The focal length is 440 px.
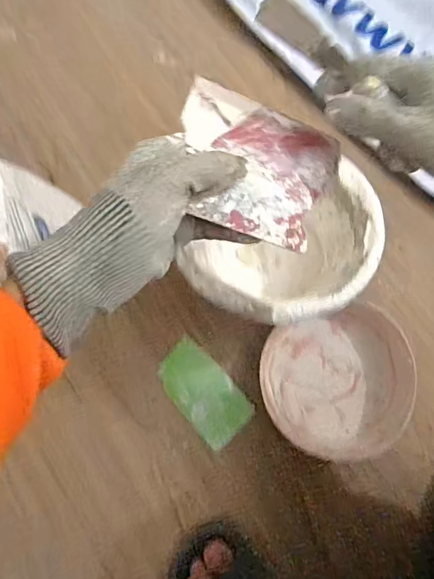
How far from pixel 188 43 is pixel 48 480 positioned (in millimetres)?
758

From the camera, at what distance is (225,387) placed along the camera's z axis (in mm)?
682

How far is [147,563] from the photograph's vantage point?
668mm

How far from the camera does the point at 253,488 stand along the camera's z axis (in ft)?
2.150

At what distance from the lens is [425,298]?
0.663 metres

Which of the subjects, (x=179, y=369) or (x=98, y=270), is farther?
(x=179, y=369)

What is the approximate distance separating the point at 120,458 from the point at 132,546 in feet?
0.366

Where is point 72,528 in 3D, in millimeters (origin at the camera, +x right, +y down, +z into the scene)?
(-192, 327, 702)

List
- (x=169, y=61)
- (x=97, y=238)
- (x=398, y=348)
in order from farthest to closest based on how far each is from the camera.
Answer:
(x=169, y=61), (x=398, y=348), (x=97, y=238)

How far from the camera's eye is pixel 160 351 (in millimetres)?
703

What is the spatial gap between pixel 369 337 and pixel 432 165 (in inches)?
16.87

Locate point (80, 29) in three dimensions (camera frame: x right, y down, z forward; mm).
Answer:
(-264, -512, 851)

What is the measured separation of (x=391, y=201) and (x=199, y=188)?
487mm

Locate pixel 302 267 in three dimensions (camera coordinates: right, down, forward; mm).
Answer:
(140, -37, 696)

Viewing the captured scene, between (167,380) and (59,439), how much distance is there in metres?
0.180

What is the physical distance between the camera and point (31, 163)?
2.602 feet

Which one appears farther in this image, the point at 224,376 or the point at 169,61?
the point at 169,61

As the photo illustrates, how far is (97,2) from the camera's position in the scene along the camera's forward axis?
860mm

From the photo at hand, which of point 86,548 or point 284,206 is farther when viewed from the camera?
point 86,548

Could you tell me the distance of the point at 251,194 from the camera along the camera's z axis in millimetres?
316

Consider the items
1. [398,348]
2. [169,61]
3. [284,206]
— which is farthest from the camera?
[169,61]

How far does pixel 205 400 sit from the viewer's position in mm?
678

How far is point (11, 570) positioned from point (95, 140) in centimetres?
64.5
